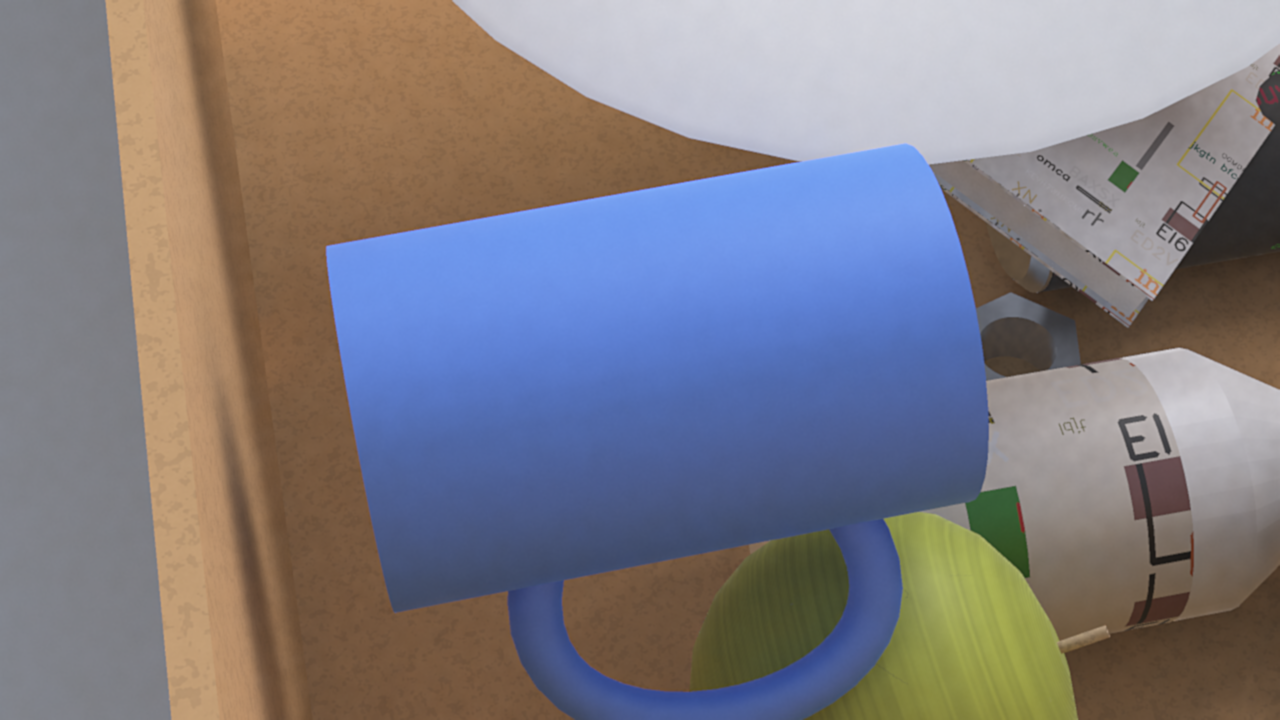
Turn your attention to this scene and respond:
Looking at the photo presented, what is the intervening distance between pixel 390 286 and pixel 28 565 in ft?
0.745

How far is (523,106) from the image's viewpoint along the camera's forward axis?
0.660 metres

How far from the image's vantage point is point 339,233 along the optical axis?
63.0 cm

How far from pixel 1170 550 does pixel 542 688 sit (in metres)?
0.169

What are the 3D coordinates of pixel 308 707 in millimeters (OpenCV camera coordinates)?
(-78, 82, 526)

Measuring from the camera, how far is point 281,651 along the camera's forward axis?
17.96 inches

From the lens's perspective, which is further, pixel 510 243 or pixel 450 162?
pixel 450 162

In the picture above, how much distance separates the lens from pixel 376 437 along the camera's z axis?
37.1 cm

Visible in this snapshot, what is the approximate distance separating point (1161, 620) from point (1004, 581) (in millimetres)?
99

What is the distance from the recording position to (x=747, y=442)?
37.9cm

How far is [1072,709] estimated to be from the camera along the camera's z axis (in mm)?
446

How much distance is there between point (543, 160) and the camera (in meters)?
0.647

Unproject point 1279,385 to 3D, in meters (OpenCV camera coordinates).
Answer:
(0.170, 0.007, 0.596)

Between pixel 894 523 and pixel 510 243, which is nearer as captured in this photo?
pixel 510 243

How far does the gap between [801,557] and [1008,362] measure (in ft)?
0.578

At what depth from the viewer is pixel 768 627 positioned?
434 mm
